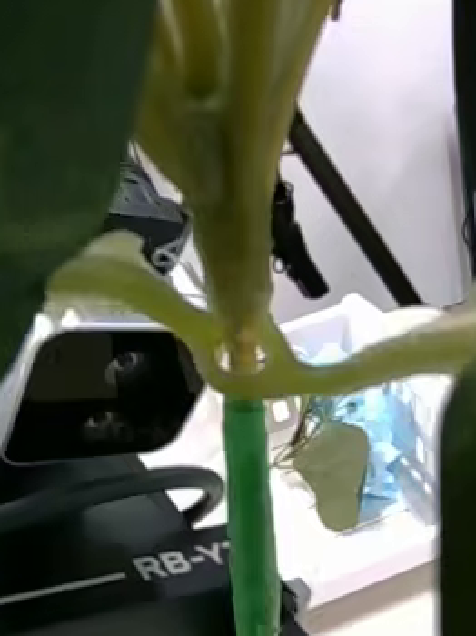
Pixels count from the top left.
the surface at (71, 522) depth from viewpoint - 0.17 metres.
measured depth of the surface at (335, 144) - 2.23 metres.
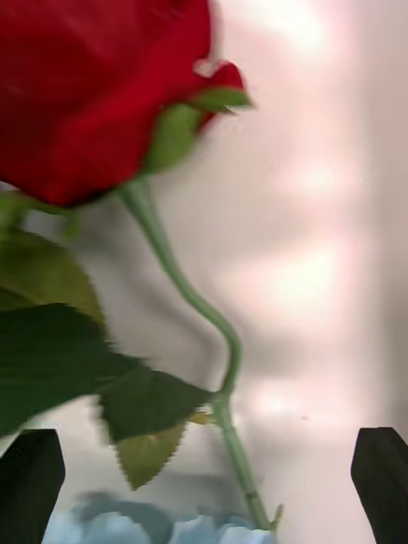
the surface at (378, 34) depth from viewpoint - 0.10 metres.
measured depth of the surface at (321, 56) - 0.10 metres.
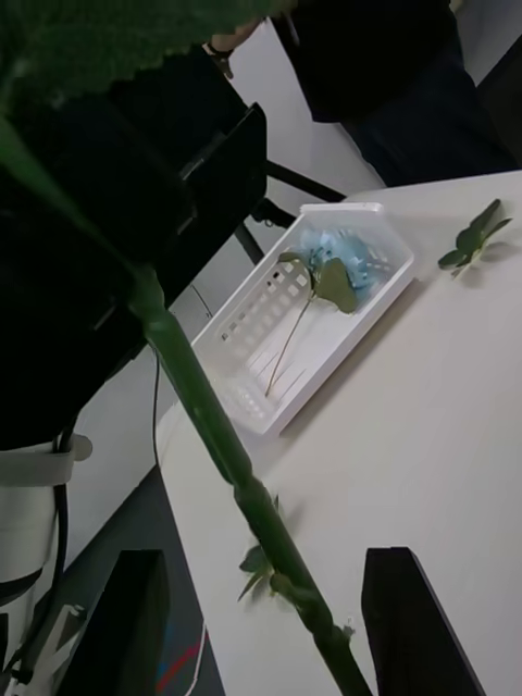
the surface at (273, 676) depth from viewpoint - 0.40 metres.
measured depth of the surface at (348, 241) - 0.67 metres.
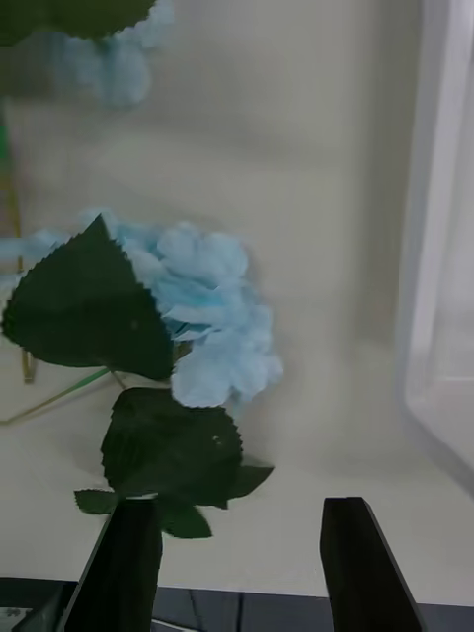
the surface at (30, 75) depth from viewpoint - 0.23 metres.
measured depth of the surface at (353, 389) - 0.27 metres.
